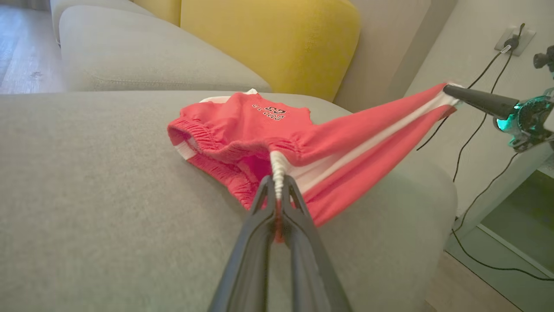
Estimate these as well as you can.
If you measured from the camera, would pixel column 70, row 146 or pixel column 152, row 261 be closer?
pixel column 152, row 261

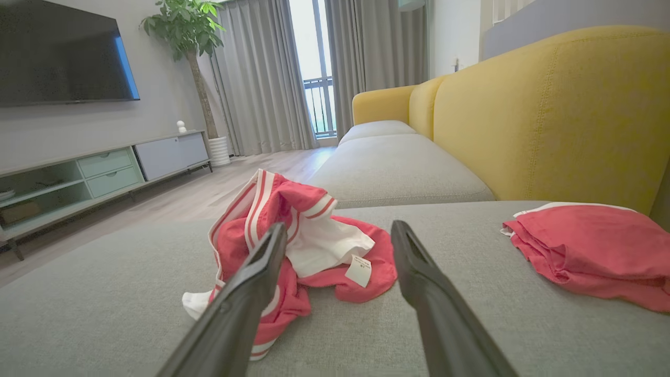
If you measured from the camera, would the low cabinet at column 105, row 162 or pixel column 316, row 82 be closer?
the low cabinet at column 105, row 162

